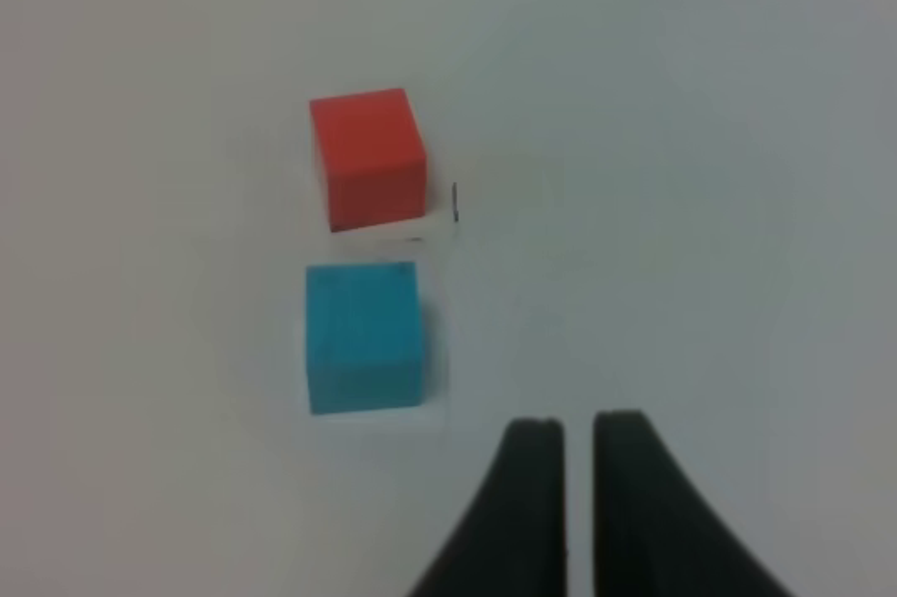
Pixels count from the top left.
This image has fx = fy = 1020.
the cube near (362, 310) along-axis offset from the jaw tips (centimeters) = 22
